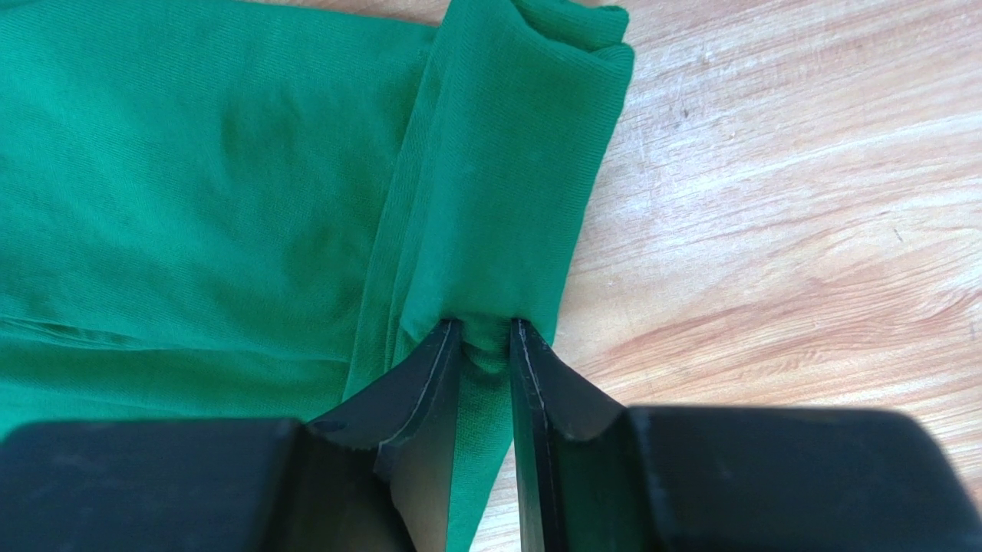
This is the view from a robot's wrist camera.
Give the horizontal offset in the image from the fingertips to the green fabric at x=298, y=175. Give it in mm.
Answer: 54 mm to the left
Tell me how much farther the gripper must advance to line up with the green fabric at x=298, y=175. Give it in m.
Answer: 0.032 m
